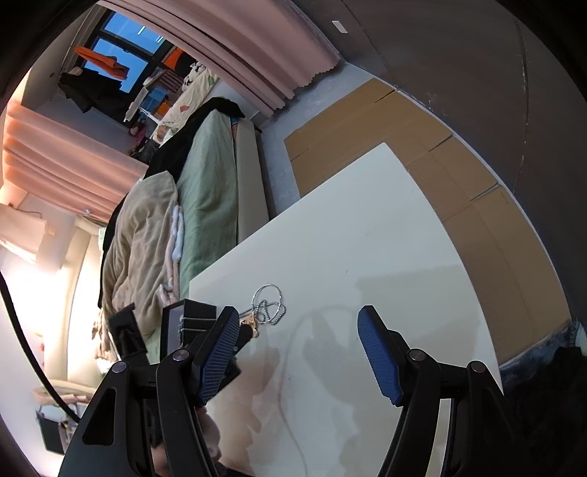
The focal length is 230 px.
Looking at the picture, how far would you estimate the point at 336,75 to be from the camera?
1.17 meters

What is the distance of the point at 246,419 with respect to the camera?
0.774ft

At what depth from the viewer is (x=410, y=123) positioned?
0.71 metres

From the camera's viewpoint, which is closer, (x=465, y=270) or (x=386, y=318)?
(x=465, y=270)

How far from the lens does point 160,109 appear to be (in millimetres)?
1398

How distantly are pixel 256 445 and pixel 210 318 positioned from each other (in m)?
0.21

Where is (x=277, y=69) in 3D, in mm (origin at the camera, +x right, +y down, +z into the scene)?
(-124, -1188, 1114)

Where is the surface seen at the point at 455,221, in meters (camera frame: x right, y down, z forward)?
(0.457, -0.088, 0.528)

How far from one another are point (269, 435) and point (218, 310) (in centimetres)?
20.9

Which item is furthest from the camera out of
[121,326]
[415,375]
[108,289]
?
[108,289]

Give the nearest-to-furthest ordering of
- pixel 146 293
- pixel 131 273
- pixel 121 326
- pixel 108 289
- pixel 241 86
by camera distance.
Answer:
pixel 121 326 → pixel 146 293 → pixel 131 273 → pixel 108 289 → pixel 241 86

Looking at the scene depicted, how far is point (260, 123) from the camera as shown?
58.68 inches

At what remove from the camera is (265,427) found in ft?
0.70

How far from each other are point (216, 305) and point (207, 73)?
1572 mm

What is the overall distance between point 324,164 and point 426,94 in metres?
0.55

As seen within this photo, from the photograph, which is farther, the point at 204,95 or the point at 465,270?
the point at 204,95

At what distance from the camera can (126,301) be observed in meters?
0.67

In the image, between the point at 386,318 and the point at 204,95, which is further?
the point at 204,95

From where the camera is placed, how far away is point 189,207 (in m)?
0.62

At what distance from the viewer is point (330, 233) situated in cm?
25.1

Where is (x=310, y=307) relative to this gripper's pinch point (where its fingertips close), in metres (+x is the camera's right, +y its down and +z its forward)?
(0.013, 0.022, 0.108)

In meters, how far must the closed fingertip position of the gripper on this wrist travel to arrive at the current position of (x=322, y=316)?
0.10

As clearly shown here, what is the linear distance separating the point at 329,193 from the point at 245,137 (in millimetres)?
1102

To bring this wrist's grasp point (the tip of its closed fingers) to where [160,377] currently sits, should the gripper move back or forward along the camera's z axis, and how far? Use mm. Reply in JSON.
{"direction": "back", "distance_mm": 70}

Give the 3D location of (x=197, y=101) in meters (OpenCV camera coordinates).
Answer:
(-0.713, -1.089, 1.243)

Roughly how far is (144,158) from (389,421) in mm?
2151

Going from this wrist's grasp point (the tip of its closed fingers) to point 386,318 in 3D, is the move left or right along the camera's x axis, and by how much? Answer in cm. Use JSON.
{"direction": "right", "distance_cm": 7.7}
